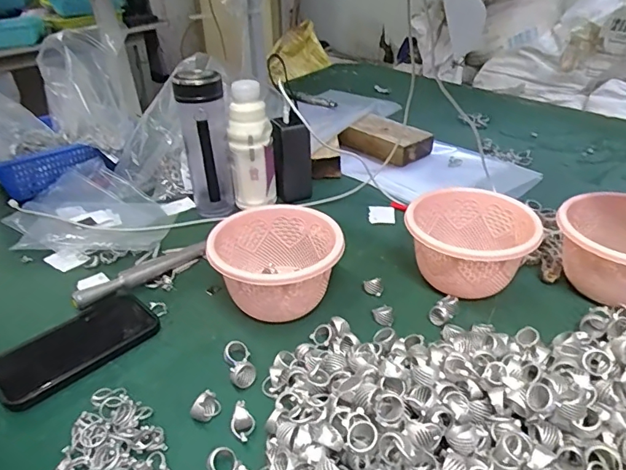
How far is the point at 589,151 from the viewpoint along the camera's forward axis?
0.913 m

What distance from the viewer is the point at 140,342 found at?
1.689ft

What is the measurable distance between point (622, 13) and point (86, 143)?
1749 millimetres

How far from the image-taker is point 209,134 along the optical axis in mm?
689

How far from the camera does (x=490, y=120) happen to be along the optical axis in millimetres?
1065

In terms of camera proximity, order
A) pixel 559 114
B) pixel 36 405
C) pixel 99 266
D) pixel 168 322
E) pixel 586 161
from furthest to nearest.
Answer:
pixel 559 114
pixel 586 161
pixel 99 266
pixel 168 322
pixel 36 405

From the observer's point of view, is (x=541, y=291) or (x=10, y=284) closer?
(x=541, y=291)

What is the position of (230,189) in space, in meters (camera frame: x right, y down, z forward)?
(-0.132, -0.073, 0.763)

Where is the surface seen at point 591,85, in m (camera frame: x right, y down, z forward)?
(1.025, -0.551, 1.763)

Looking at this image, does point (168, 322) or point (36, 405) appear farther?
point (168, 322)

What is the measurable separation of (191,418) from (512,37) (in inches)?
77.44

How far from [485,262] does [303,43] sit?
1.606m

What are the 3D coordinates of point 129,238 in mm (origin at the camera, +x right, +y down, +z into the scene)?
(-263, 6, 681)

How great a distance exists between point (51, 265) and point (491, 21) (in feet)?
6.251

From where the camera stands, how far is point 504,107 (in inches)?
45.29

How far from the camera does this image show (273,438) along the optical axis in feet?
1.296

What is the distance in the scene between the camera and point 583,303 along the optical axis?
568 millimetres

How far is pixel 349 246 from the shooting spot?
657mm

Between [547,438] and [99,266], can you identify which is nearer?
[547,438]

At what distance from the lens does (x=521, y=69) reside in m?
1.848

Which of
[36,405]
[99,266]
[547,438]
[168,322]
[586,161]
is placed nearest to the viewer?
[547,438]

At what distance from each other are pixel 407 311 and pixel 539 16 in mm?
1842

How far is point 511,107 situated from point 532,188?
424mm
